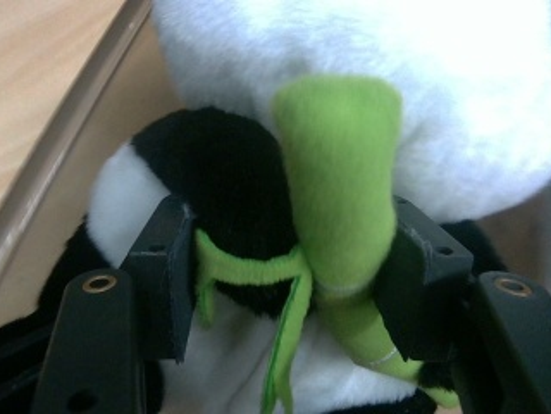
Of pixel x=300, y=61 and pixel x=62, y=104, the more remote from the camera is pixel x=62, y=104.
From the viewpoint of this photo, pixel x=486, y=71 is 11.7 cm away.
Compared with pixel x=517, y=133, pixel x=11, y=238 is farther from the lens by 8.9 cm.
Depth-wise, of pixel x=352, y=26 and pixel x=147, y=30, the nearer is pixel x=352, y=26.
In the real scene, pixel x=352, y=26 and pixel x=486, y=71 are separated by 4.5 cm, point to point.
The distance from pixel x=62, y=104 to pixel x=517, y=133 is 26.2 cm.
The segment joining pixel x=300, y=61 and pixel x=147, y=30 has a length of 22.9 cm.
